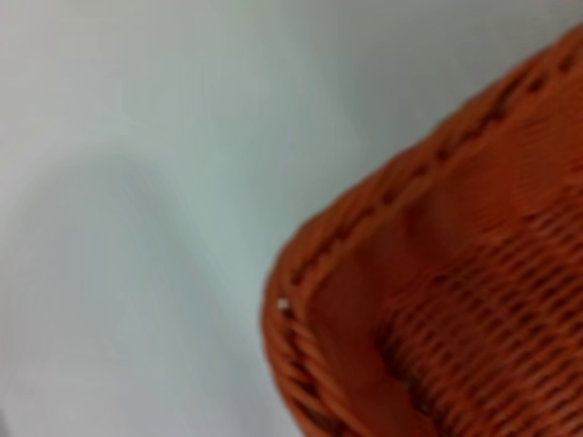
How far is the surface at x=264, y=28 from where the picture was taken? 10.3 in
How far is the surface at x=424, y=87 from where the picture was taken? 9.7 in
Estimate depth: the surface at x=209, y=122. 10.3 in
